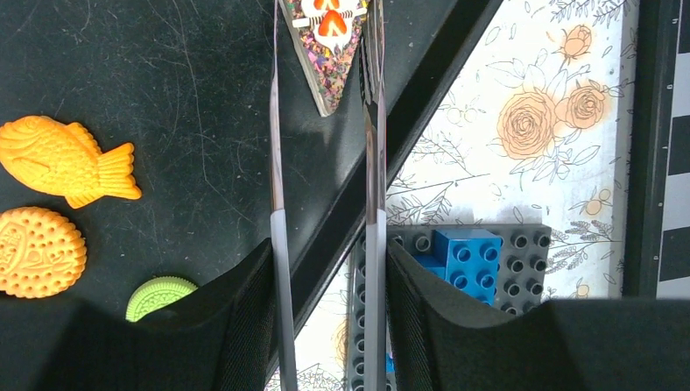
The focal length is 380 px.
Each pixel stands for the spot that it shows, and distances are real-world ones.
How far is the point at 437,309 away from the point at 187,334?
48mm

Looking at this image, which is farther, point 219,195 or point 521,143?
point 521,143

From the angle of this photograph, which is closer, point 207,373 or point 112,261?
point 207,373

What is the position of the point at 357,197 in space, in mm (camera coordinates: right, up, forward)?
(7, -1, 206)

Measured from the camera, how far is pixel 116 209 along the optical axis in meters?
0.198

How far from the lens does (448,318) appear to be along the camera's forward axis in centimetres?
7.0

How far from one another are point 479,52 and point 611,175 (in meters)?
0.125

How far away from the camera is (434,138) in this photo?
22.2 cm

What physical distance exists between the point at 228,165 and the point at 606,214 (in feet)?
0.810

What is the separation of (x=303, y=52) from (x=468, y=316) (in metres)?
0.115

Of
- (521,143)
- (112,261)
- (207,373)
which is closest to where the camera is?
(207,373)

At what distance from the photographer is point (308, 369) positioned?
0.784ft

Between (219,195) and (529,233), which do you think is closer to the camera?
(219,195)

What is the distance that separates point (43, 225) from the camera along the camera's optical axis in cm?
18.2

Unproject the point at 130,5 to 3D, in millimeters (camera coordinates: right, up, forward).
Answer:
(-105, 93, 180)

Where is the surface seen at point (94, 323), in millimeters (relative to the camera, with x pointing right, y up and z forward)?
(-27, -14, 40)

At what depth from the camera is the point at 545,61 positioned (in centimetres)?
22.5

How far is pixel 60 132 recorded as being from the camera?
17.4 centimetres

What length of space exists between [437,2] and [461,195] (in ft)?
0.365

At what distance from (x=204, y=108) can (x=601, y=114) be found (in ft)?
0.788

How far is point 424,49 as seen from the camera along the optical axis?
0.208 meters

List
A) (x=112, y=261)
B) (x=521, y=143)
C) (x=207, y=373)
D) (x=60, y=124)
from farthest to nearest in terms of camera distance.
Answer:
(x=521, y=143) → (x=112, y=261) → (x=60, y=124) → (x=207, y=373)

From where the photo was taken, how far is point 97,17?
0.179 metres
